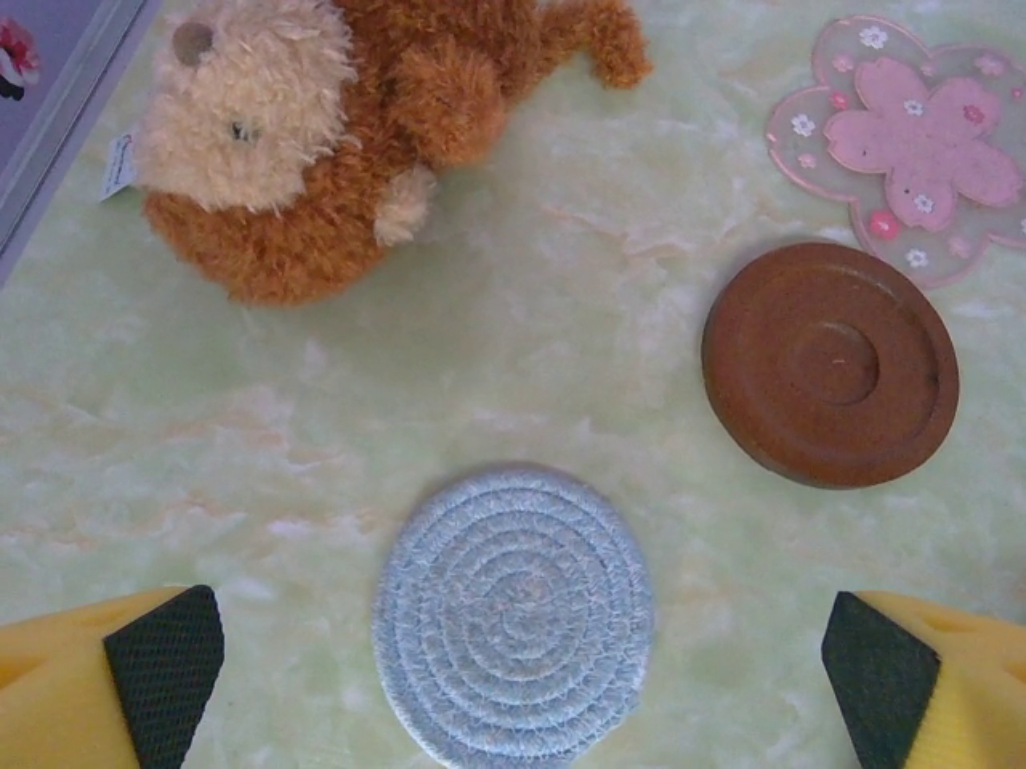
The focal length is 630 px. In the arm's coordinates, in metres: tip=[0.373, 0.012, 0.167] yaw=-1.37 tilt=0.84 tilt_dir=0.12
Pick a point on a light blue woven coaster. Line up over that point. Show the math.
Light blue woven coaster: at (513, 609)
Going straight down, the gripper lands at: (486, 588)
Gap right in the picture ≈ 0.011 m
Gap up in the picture ≈ -0.007 m
Picture right, in the arm's axes = (cos(yaw), sin(yaw)) = (cos(-1.37), sin(-1.37)) = (0.199, -0.980)
Picture up, in the arm's axes = (-sin(yaw), cos(yaw)) = (0.980, 0.199)
Move = gap right × picture right + gap up × picture up = 0.011 × (0.199, -0.980) + (-0.007) × (0.980, 0.199) = (-0.005, -0.012) m
Target = tip + move = (0.373, 0.012) + (-0.005, -0.012) = (0.368, 0.000) m
Distance to move = √((-0.005)² + (-0.012)²) = 0.013 m
Lined up already (within 0.02 m)? 0.013 < 0.02, so yes
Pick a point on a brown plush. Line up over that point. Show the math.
Brown plush: at (321, 128)
Going straight down, the gripper lands at: (486, 588)
Gap right in the picture ≈ -0.059 m
Gap up in the picture ≈ 0.137 m
Picture right, in the arm's axes = (cos(yaw), sin(yaw)) = (cos(-1.37), sin(-1.37)) = (0.199, -0.980)
Picture up, in the arm's axes = (-sin(yaw), cos(yaw)) = (0.980, 0.199)
Move = gap right × picture right + gap up × picture up = -0.059 × (0.199, -0.980) + 0.137 × (0.980, 0.199) = (0.123, 0.085) m
Target = tip + move = (0.373, 0.012) + (0.123, 0.085) = (0.496, 0.097) m
Distance to move = √(0.123² + 0.085²) = 0.150 m
Lined up already (within 0.02 m)? 0.150 ≥ 0.02, so no
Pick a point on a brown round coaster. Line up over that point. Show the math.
Brown round coaster: at (829, 362)
Going straight down, the gripper lands at: (486, 588)
Gap right in the picture ≈ 0.146 m
Gap up in the picture ≈ 0.095 m
Picture right, in the arm's axes = (cos(yaw), sin(yaw)) = (cos(-1.37), sin(-1.37)) = (0.199, -0.980)
Picture up, in the arm's axes = (-sin(yaw), cos(yaw)) = (0.980, 0.199)
Move = gap right × picture right + gap up × picture up = 0.146 × (0.199, -0.980) + 0.095 × (0.980, 0.199) = (0.122, -0.124) m
Target = tip + move = (0.373, 0.012) + (0.122, -0.124) = (0.495, -0.112) m
Distance to move = √(0.122² + (-0.124)²) = 0.174 m
Lined up already (within 0.02 m)? 0.174 ≥ 0.02, so no
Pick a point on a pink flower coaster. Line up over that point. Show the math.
Pink flower coaster: at (906, 144)
Going straight down, the gripper lands at: (486, 588)
Gap right in the picture ≈ 0.205 m
Gap up in the picture ≈ 0.214 m
Picture right, in the arm's axes = (cos(yaw), sin(yaw)) = (cos(-1.37), sin(-1.37)) = (0.199, -0.980)
Picture up, in the arm's axes = (-sin(yaw), cos(yaw)) = (0.980, 0.199)
Move = gap right × picture right + gap up × picture up = 0.205 × (0.199, -0.980) + 0.214 × (0.980, 0.199) = (0.251, -0.158) m
Target = tip + move = (0.373, 0.012) + (0.251, -0.158) = (0.624, -0.146) m
Distance to move = √(0.251² + (-0.158)²) = 0.297 m
Lined up already (within 0.02 m)? 0.297 ≥ 0.02, so no
